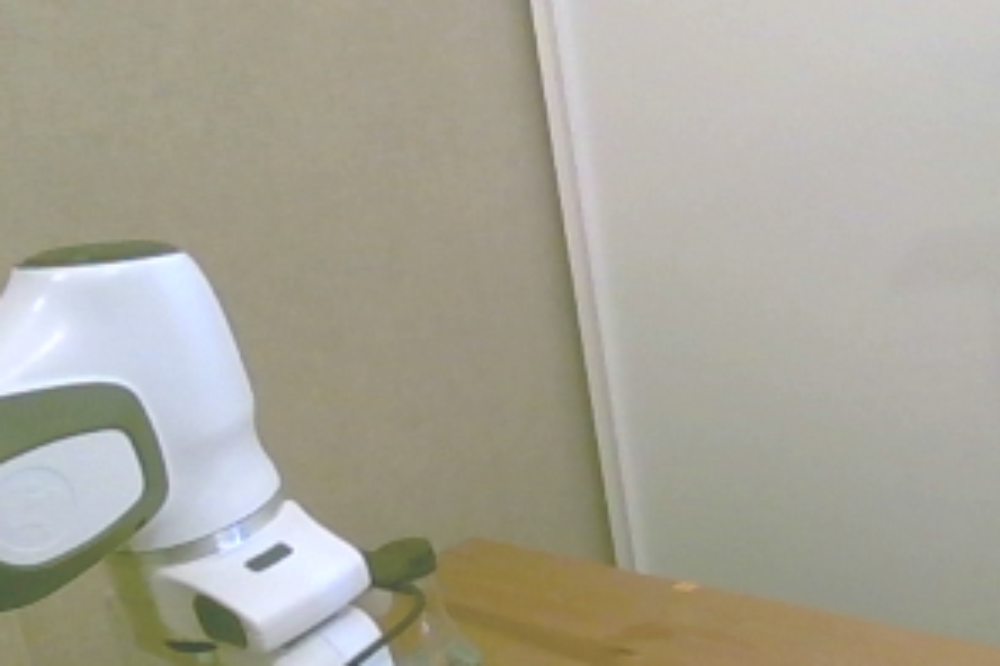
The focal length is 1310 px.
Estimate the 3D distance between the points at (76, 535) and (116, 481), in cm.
2.6
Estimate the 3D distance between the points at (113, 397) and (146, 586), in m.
0.10
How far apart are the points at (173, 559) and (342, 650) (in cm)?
8.6
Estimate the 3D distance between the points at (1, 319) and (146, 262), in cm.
6.2
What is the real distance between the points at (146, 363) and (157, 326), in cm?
1.7
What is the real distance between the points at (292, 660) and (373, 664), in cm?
3.8
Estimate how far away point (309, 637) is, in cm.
58.8
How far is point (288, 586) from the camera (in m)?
0.58
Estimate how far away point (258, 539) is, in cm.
60.7
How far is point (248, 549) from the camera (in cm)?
60.3
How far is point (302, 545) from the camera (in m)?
0.61
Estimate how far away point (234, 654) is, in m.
0.60
